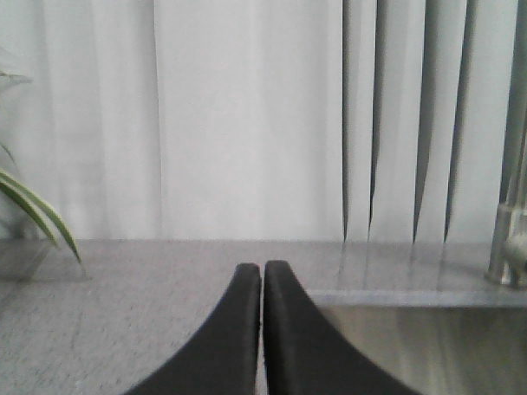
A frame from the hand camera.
Right or left: which way to slide the gripper toward the plant leaf at pixel (50, 212)? Left.
how far forward along the gripper's pointing direction is the plant leaf at pixel (50, 212) relative to the finger tips
Answer in m. Roughly 0.319 metres.
